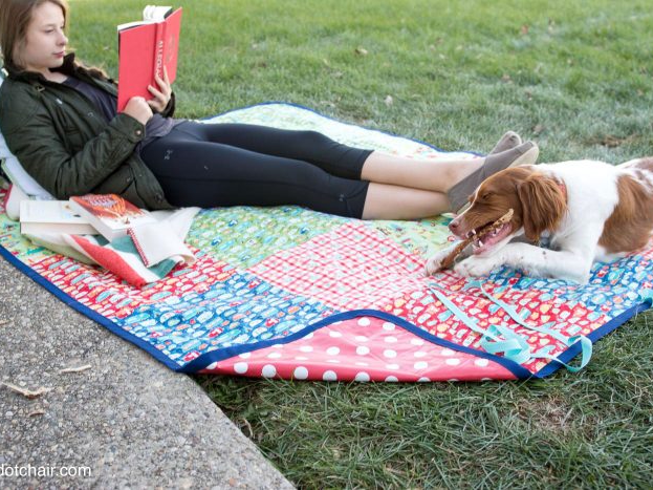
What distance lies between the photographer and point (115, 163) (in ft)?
12.4

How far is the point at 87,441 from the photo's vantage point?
2.36 metres

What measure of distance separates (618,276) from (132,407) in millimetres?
2375

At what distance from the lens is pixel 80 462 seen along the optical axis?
2276 millimetres

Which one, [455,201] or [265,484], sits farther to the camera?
[455,201]

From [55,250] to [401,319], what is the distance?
186 cm

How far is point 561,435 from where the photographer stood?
2.46 m

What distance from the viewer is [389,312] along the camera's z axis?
3.15 meters

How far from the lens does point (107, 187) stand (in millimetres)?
3886

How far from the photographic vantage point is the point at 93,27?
7893mm

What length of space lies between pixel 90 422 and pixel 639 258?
9.00 feet

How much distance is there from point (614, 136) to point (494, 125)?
90 centimetres

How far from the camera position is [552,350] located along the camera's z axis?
2.87 m

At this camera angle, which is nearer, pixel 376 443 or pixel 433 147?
pixel 376 443

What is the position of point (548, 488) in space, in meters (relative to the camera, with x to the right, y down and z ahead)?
(0.71, 0.78, 2.25)

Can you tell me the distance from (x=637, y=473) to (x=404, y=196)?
78.9 inches

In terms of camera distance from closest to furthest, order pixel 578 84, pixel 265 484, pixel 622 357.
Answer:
pixel 265 484
pixel 622 357
pixel 578 84

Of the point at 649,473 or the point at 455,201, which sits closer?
the point at 649,473

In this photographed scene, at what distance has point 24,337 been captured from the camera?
9.59ft

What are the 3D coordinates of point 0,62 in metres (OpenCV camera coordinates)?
(-2.03, -1.14, 4.30)

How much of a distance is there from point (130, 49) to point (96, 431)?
6.66ft

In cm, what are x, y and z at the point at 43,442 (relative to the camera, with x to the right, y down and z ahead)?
(-97, 67, 236)

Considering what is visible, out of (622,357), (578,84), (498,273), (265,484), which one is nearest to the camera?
(265,484)
